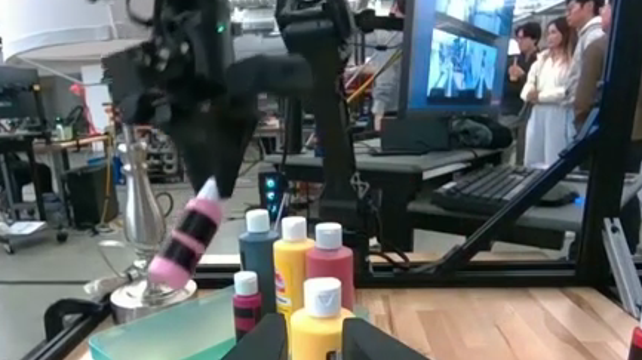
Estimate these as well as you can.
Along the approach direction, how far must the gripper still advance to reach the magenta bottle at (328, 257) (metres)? The forward distance from the fingertips along the tool axis to the magenta bottle at (328, 257) is 0.360 m.
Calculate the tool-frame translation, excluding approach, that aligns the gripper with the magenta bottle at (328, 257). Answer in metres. To center the magenta bottle at (328, 257) on the tool axis, the gripper moves 0.046 m to the right and 0.116 m down.
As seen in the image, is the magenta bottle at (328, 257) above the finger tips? Yes.
